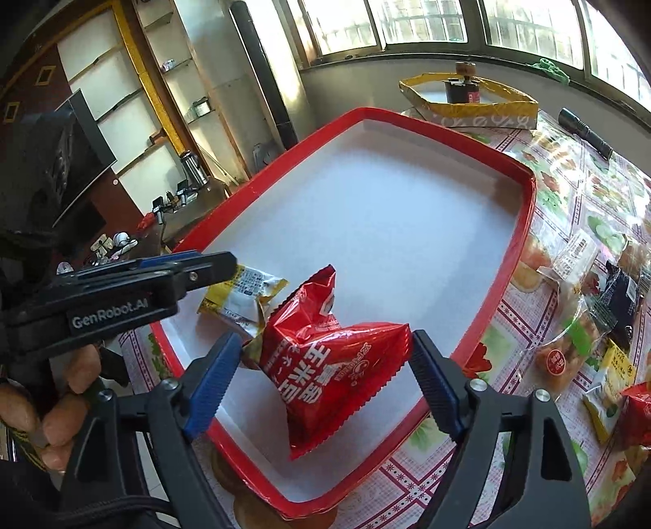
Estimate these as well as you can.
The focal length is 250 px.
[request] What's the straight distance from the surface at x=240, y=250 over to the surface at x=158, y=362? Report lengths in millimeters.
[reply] 123 millimeters
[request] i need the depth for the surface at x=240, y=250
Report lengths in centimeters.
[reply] 19.5 centimeters
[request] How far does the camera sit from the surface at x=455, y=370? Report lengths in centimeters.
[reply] 7.8 centimeters
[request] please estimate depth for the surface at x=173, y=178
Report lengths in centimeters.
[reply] 158.5 centimeters
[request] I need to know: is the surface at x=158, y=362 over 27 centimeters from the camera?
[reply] no
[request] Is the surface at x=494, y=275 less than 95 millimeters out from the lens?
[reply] no
